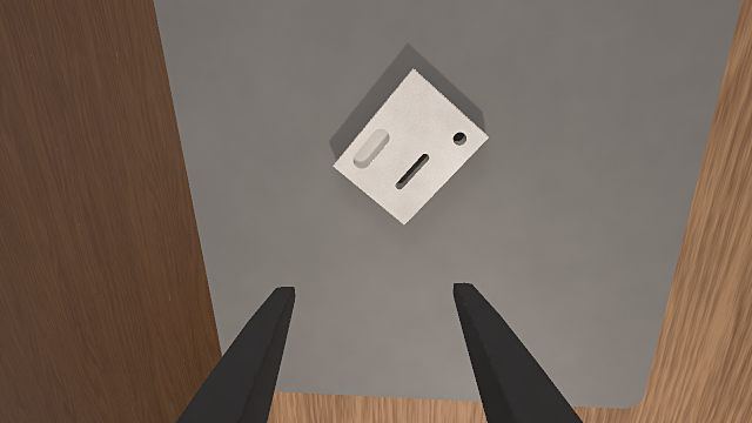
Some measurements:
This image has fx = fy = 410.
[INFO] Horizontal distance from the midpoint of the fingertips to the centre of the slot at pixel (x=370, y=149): 0.7 inches
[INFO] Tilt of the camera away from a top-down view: 21°
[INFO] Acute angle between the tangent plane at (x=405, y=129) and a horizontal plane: 0°
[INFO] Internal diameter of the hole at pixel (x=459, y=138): 0.3 inches
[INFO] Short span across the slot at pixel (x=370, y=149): 0.4 inches
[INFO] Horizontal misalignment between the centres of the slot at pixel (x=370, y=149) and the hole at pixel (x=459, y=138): 2.1 inches
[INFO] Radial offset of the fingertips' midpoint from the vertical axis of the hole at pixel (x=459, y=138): 1.5 inches
